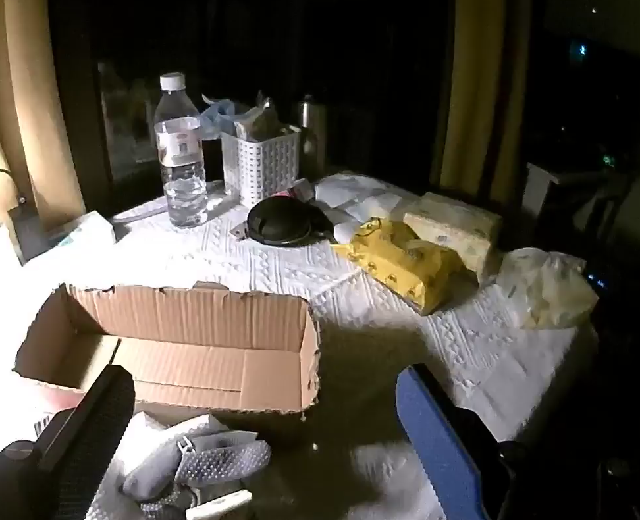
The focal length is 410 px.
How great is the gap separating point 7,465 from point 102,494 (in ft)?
0.775

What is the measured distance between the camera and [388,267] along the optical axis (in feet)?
1.544

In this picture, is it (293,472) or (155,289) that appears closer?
(293,472)

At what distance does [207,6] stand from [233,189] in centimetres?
31.0

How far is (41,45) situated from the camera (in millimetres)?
334

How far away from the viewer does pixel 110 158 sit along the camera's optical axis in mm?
584

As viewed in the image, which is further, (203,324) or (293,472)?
(203,324)

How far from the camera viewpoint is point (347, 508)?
280mm

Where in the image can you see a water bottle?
(180, 151)

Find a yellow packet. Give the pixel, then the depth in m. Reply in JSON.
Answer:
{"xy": [403, 259], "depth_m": 0.467}

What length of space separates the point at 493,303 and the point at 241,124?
424mm

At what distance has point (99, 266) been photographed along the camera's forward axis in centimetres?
48.4

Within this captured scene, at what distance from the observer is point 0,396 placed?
0.980 feet

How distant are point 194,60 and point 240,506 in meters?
0.614

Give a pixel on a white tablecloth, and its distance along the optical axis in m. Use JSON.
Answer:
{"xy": [376, 328], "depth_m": 0.447}

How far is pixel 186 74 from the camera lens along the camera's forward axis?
1.891ft

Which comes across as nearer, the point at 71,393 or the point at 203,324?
the point at 71,393

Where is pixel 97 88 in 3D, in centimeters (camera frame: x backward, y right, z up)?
(-49.7, -32.2, 25.8)

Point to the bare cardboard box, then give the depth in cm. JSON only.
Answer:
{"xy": [172, 348], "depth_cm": 39.0}

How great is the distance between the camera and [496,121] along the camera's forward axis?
865mm

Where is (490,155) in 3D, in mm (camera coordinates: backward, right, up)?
(-923, 430, 255)
